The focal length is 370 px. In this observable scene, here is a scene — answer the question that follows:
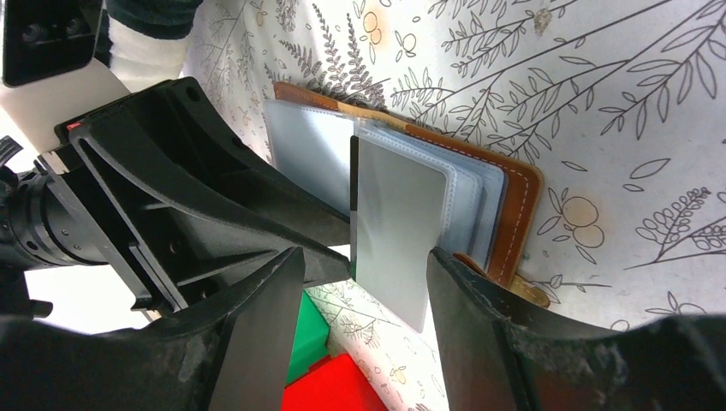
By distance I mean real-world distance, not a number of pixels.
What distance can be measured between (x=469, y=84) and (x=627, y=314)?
87 mm

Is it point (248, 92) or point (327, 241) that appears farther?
point (248, 92)

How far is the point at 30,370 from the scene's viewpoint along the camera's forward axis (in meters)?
0.034

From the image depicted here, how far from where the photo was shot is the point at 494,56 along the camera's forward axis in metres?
0.116

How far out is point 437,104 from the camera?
0.139 meters

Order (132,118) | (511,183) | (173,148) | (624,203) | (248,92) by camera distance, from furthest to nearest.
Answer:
(248,92) > (173,148) > (132,118) > (511,183) > (624,203)

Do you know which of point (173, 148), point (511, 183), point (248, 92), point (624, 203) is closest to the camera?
point (624, 203)

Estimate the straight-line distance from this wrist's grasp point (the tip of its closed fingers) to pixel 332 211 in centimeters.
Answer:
5.1

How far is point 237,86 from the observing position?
0.288 m

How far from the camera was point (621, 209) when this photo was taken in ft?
0.331

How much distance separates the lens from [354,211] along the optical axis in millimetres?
184

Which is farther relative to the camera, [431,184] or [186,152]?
[186,152]

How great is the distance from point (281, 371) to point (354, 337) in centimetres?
15.6

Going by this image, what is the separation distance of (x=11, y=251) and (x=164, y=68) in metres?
0.146

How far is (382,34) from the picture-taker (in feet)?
0.495

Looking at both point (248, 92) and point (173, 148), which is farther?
point (248, 92)

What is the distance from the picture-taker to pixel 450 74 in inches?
5.16

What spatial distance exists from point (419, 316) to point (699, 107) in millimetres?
127

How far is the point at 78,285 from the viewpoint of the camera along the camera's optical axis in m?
0.710

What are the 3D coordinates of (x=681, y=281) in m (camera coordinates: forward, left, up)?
(0.095, -0.082, -0.019)

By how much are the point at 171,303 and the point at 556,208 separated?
0.171 meters

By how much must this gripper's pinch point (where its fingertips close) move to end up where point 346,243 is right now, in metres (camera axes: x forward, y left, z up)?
(0.049, 0.010, 0.000)

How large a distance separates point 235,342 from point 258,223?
0.087 meters

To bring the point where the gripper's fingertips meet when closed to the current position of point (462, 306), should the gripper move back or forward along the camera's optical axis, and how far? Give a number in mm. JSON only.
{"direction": "back", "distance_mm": 54}

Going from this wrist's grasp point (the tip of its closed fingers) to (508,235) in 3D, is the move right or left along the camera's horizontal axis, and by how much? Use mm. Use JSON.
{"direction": "right", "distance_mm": 51}

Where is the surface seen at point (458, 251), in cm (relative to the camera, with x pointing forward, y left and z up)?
(14.3, -3.5, -1.6)

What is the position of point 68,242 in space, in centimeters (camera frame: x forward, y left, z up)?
(18.0, 14.7, -1.6)
